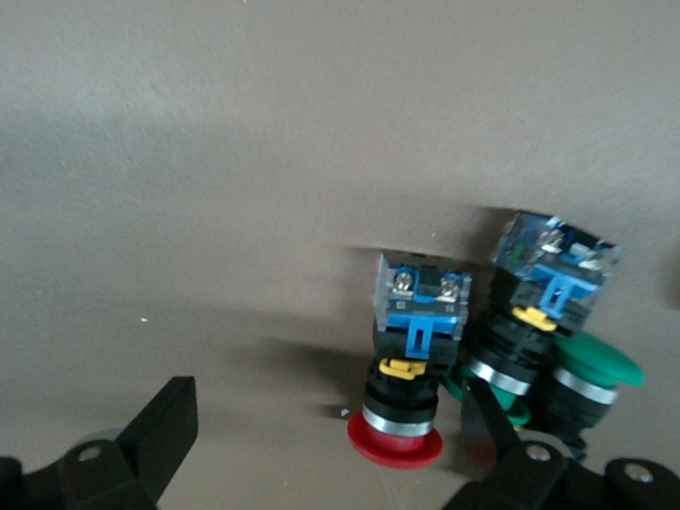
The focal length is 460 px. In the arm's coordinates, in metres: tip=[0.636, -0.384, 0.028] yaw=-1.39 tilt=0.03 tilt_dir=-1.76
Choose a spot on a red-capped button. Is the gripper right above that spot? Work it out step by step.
Red-capped button: at (404, 418)
Where the gripper would land: (332, 371)
Offset right in the picture ≈ 0.026 m
Offset up in the picture ≈ -0.002 m
Picture right, in the arm's axes = (cos(yaw), sin(yaw)) = (cos(-1.39), sin(-1.39)) = (0.180, -0.984)
Picture up, in the arm's axes = (-sin(yaw), cos(yaw)) = (0.984, 0.180)
Move = offset right × picture right + offset up × picture up = 0.026 × (0.180, -0.984) + (-0.002) × (0.984, 0.180) = (0.003, -0.026) m
New position = tip + move = (0.636, -0.384) + (0.003, -0.026) = (0.639, -0.410) m
Length of the move = √(0.003² + (-0.026)²) = 0.026 m
Lined up (within 0.02 m)? 0.026 ≥ 0.02, so no
